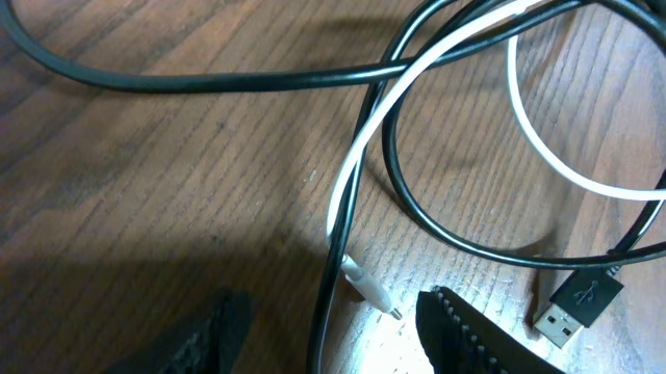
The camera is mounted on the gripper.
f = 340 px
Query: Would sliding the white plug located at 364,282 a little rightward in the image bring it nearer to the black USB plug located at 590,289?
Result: yes
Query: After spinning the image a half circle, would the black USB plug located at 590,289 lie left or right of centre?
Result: left
